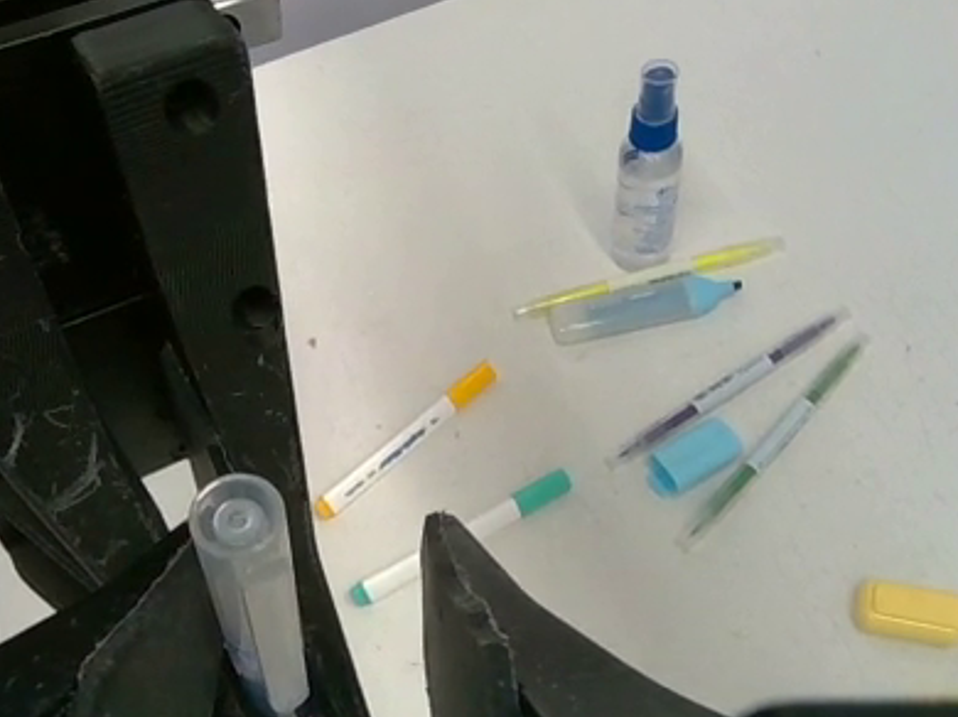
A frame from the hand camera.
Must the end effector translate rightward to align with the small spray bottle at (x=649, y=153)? Yes
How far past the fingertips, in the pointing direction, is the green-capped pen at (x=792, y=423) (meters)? 0.224 meters from the fingertips.
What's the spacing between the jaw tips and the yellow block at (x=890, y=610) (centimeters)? Around 36.2 centimeters, I'd say.
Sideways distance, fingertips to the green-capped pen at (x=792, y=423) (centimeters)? 21.9 centimeters right, approximately.
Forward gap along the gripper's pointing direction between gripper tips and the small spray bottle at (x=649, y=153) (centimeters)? About 32.2 centimeters, forward only.
